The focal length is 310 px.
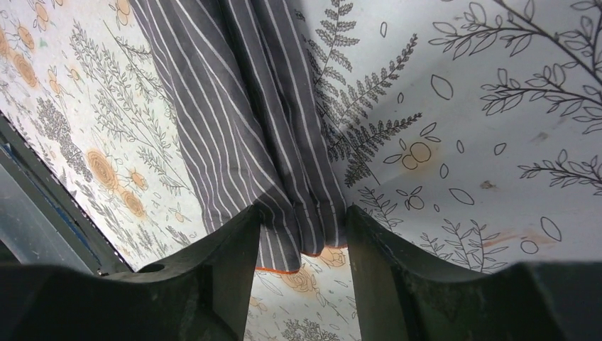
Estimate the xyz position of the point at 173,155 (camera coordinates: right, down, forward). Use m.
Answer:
(-0.090, -0.012, 0.212)

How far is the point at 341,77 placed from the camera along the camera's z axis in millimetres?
127

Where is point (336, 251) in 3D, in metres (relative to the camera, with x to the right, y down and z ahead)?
(0.018, 0.044, 0.175)

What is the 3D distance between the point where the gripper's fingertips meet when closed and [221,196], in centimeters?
6.1

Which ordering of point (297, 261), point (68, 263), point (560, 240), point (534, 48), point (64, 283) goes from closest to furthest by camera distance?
point (64, 283) → point (534, 48) → point (560, 240) → point (297, 261) → point (68, 263)

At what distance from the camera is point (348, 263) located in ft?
0.571

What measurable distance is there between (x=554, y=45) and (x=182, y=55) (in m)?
0.152

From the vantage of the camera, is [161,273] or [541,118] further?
[541,118]

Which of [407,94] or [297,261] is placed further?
[297,261]

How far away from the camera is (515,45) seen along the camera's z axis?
95 millimetres

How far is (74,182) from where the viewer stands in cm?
32.5

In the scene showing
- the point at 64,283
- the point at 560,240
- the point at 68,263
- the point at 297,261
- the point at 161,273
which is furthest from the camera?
the point at 68,263

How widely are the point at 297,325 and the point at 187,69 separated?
0.192 m

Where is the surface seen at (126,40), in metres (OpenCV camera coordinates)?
(-0.107, -0.080, 0.183)

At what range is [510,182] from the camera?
113 millimetres

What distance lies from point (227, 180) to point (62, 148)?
0.780ft

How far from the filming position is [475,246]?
5.16 inches

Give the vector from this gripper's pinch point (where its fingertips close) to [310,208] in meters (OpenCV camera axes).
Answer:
(0.004, -0.001, 0.002)

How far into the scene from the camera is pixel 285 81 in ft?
0.436

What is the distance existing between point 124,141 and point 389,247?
0.737 feet

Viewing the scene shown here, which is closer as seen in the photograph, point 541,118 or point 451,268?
point 451,268

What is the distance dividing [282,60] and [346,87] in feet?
0.096

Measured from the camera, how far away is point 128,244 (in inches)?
12.91

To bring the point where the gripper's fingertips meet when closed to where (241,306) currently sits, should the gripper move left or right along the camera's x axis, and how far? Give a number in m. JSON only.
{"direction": "left", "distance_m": 0.021}

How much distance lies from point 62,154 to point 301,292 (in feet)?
0.923

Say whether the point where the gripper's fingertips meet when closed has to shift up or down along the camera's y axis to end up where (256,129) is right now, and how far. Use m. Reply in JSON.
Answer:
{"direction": "up", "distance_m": 0.038}

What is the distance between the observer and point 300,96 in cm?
13.4
